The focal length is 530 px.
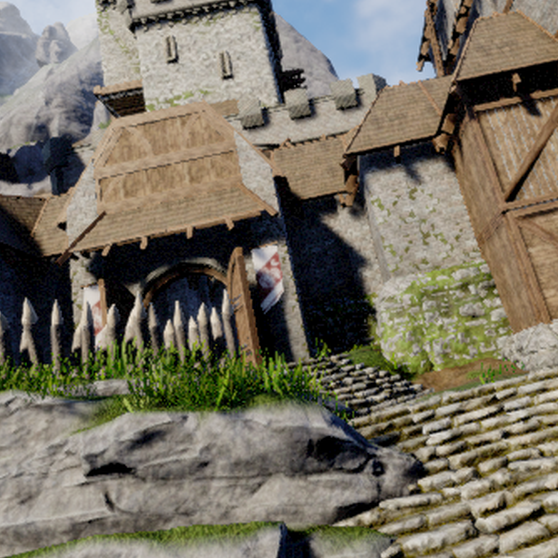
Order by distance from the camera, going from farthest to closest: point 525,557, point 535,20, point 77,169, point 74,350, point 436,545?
point 77,169, point 535,20, point 74,350, point 436,545, point 525,557

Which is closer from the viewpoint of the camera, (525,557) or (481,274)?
(525,557)

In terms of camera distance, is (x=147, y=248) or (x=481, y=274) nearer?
(x=481, y=274)

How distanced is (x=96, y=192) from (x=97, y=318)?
396 centimetres

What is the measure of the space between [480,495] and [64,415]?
6.16m

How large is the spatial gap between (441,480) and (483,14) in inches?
647

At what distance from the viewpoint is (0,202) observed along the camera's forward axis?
21.7m

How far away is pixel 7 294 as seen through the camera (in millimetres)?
19098

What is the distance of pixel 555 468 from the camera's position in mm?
8061

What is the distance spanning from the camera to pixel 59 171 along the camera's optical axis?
1356 inches

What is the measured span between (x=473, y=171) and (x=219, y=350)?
27.5 feet

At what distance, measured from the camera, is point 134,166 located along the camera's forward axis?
17.6m

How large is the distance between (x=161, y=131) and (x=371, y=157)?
272 inches

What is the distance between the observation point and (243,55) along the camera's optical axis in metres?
40.8

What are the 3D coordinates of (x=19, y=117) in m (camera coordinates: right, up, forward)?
(-37.55, 24.45, 84.24)

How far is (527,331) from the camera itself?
12.5m

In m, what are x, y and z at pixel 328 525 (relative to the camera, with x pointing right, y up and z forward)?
(0.77, -3.45, 8.02)

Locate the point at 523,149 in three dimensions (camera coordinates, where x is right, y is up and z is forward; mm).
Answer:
(6386, 3387, 12834)

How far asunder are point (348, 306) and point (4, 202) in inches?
535

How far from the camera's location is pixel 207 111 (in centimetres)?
1766

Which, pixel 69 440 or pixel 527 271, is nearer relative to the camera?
pixel 69 440

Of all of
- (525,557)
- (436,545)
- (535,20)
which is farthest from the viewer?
(535,20)

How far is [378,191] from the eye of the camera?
16.3 m
